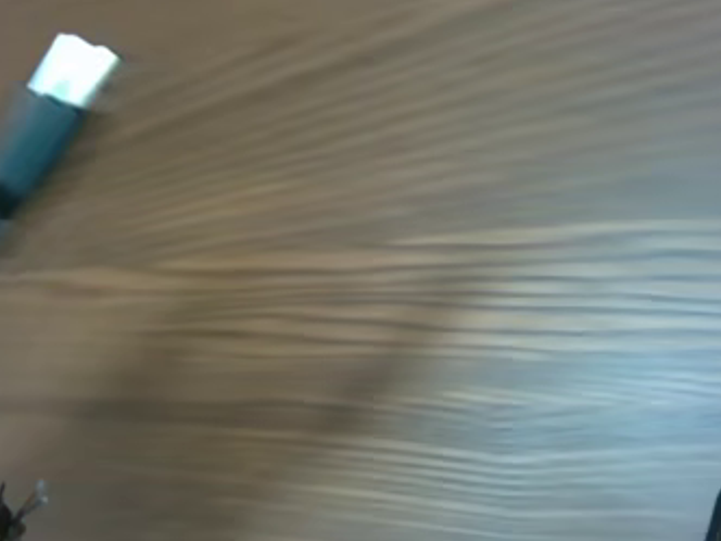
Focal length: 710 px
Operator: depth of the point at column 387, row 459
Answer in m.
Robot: 0.30 metres.
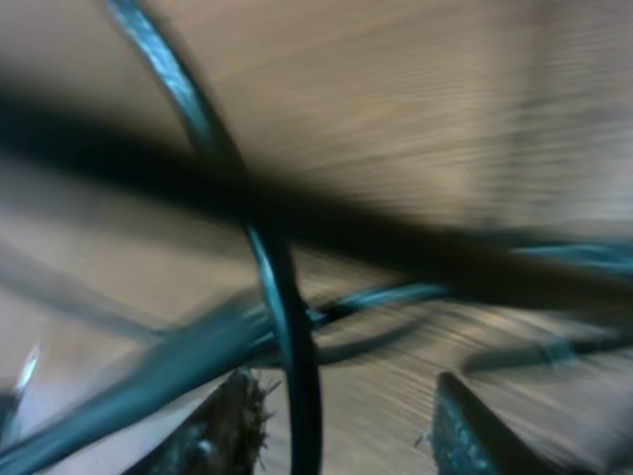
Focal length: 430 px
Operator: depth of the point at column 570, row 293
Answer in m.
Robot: 0.23 metres.
